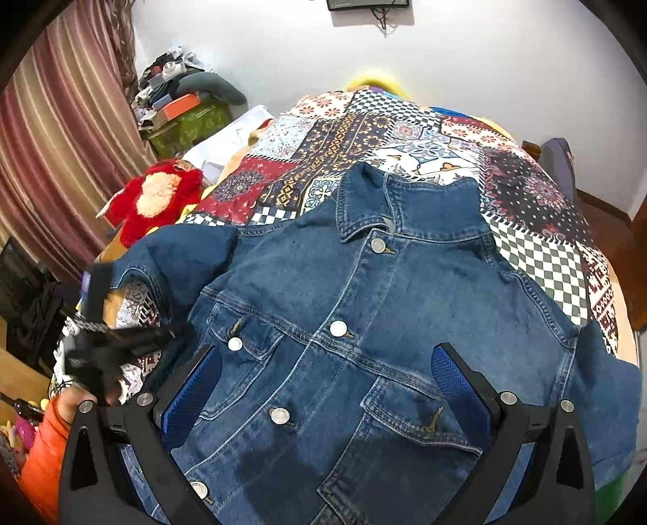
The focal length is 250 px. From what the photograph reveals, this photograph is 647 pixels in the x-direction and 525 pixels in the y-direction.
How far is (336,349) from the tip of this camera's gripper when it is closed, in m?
0.102

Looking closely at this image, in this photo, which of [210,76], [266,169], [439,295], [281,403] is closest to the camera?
[281,403]

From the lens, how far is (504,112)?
2.908ft

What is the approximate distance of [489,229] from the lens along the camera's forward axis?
232 millimetres

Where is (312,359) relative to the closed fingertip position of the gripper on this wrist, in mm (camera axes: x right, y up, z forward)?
(-14, -46, 93)

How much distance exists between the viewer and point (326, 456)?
15.9cm

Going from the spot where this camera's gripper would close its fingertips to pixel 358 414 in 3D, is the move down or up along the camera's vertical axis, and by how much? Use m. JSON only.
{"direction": "down", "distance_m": 0.086}

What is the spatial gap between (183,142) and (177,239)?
1.312 m

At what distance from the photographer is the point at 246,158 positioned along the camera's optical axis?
533 mm

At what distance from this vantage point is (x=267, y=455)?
0.153 m

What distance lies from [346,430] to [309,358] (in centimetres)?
7.7

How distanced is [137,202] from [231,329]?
0.508m

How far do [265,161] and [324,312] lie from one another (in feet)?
1.361

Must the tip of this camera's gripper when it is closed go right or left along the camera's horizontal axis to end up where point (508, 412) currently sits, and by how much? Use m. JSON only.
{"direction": "right", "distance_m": 0.058}

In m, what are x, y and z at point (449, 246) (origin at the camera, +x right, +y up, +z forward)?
(0.135, 0.027, 0.249)

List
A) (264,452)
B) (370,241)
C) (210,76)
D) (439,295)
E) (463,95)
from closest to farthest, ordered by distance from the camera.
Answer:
1. (264,452)
2. (439,295)
3. (370,241)
4. (463,95)
5. (210,76)

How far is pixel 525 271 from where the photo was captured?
23.6 centimetres

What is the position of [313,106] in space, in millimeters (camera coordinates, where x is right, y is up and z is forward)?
(-34, 452, 571)

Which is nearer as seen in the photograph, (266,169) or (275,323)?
(275,323)

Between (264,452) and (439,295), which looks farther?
(439,295)

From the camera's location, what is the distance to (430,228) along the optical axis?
0.257 meters

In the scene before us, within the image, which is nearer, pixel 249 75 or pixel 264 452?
pixel 264 452

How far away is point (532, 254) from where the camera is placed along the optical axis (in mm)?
248

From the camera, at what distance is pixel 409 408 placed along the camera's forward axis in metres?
0.177

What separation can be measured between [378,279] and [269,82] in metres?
1.582

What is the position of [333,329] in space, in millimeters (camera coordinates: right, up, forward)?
(7, -57, 236)

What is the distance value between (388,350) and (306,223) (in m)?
0.188
